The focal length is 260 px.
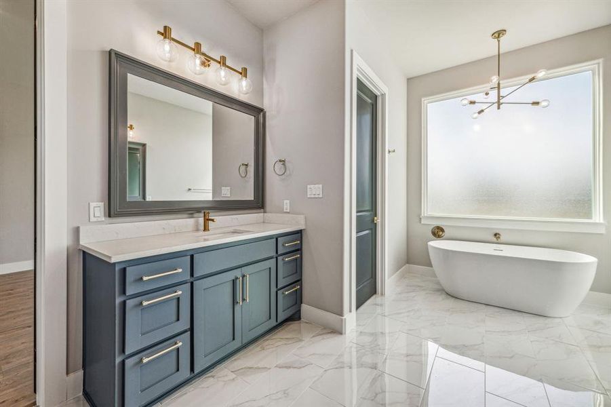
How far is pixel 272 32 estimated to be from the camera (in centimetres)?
266

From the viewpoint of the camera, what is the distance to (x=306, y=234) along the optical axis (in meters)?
2.41

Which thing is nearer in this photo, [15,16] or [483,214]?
[15,16]

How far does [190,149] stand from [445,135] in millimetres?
3313

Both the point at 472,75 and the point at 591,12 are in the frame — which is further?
the point at 472,75

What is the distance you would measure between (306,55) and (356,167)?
113 cm

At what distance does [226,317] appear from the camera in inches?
66.9

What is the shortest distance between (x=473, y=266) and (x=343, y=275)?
1549 millimetres

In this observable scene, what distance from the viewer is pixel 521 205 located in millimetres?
3189

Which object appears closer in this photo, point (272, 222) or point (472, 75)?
point (272, 222)

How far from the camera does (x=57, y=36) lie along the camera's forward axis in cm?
141

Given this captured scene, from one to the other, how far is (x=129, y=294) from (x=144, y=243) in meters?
0.35

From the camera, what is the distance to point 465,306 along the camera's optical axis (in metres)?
2.72

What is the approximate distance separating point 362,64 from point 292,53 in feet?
2.20

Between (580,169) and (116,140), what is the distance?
438 centimetres

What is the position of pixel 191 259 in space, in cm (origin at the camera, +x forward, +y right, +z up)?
(151, -66, -32)

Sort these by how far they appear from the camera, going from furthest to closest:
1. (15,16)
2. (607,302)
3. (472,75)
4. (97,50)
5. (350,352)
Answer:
1. (472,75)
2. (607,302)
3. (15,16)
4. (350,352)
5. (97,50)

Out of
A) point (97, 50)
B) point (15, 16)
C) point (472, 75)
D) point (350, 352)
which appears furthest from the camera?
point (472, 75)

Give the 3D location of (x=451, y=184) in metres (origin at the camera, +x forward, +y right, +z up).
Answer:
(3.62, 2.02, 0.27)

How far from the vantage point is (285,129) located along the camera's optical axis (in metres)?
2.54

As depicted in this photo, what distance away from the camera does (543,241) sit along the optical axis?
9.83 ft

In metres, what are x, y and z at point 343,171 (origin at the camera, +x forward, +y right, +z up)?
(2.18, 0.32, 0.27)

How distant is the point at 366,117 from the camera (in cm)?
285
